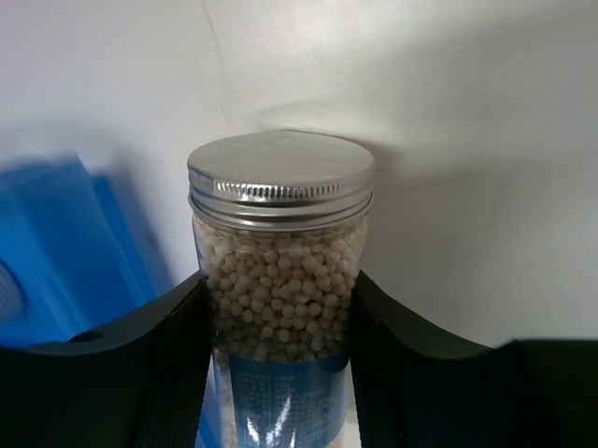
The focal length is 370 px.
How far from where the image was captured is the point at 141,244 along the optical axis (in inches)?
7.49

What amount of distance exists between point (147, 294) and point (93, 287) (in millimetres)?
32

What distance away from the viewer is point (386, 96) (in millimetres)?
120

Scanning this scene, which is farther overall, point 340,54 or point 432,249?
point 432,249

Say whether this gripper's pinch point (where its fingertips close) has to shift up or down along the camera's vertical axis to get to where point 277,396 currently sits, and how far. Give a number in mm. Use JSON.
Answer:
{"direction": "down", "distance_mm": 33}

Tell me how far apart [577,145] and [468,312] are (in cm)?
7.1

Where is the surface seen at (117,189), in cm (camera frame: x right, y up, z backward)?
(-8.9, 2.0, -17.8)

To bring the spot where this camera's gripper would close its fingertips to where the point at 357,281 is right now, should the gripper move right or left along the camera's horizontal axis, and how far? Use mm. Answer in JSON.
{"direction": "right", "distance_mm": 24}

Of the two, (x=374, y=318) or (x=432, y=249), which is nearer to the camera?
(x=374, y=318)

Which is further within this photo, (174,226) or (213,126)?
(174,226)

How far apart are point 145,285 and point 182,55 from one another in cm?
11.0

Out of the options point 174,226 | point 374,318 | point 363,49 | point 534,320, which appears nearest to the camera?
point 374,318

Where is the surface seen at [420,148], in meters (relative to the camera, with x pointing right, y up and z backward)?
(0.041, 0.027, -0.124)

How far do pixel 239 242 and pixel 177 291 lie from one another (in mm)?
25

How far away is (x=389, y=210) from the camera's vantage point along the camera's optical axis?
13.8 cm

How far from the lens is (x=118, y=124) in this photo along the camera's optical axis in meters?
0.160

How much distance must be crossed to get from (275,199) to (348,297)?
0.122 ft

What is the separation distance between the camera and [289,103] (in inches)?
5.18

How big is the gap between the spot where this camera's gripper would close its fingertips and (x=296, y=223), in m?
0.059

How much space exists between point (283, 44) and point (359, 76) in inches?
1.10

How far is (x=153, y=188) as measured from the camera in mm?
170

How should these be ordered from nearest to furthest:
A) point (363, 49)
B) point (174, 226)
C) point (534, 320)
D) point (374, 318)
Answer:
point (374, 318) < point (363, 49) < point (534, 320) < point (174, 226)

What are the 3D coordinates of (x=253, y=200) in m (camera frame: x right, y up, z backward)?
(-0.011, 0.007, -0.092)

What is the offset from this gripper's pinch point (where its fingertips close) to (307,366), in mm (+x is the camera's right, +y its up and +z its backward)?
(9, -22, 45)

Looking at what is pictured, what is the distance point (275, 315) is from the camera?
10.1 cm

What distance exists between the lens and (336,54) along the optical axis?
11.9 cm

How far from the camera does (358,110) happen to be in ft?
0.410
